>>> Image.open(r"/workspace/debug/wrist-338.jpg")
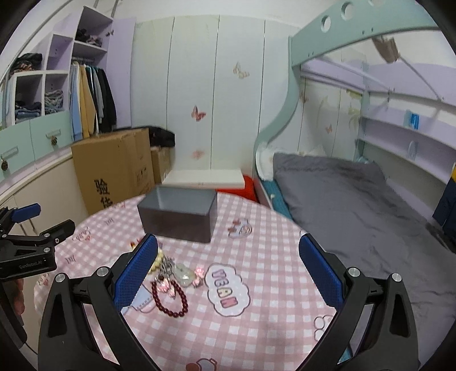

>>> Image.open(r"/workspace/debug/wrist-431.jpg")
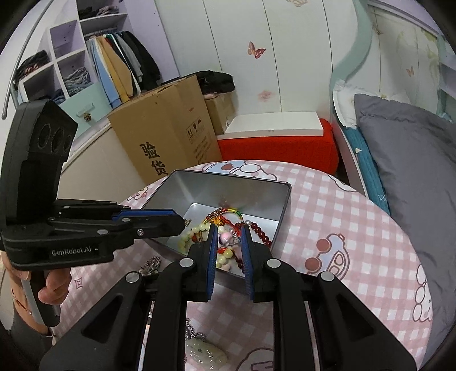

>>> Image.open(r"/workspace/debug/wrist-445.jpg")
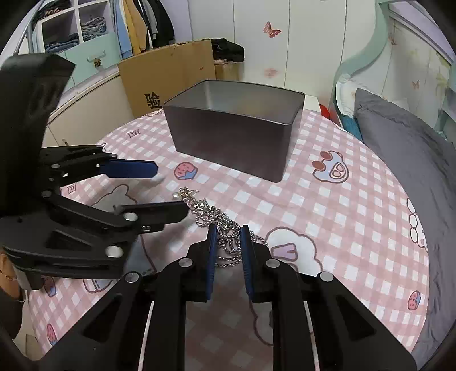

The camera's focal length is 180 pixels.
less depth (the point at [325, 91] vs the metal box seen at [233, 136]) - the metal box seen at [233, 136]
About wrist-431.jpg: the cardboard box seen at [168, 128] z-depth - 70.4 cm
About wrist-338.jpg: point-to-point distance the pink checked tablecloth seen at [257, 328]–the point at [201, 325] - 6.9 cm
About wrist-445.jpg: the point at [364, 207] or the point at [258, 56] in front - the point at [364, 207]
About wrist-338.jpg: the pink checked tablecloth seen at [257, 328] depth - 16.4 cm
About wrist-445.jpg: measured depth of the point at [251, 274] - 7.4 cm
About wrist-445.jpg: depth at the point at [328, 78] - 94.6 cm
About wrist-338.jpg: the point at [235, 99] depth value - 131.3 cm
